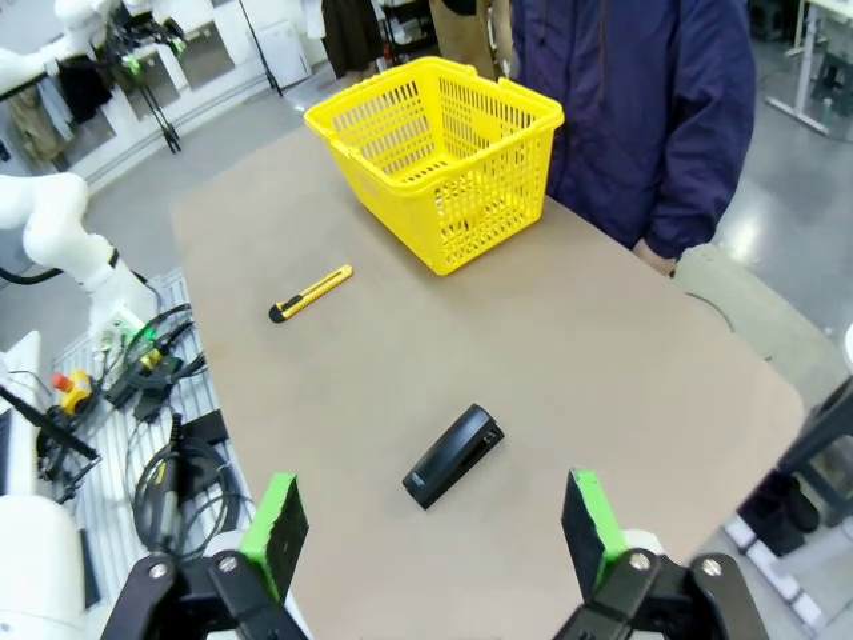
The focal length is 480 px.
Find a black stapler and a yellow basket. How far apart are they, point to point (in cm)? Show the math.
Black stapler: pixel (472, 436), depth ≈ 47.4 cm
Yellow basket: pixel (443, 150), depth ≈ 85.9 cm
Difference in the image plane ≈ 44.3 cm
Depth difference = 85.9 − 47.4 = 38.5 cm
Straight-line distance = √(difference in the image plane² + depth difference²) = √(44.3² + 38.5²) = 58.7 cm
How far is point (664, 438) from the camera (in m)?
0.470
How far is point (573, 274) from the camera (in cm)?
63.7
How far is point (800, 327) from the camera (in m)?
1.436
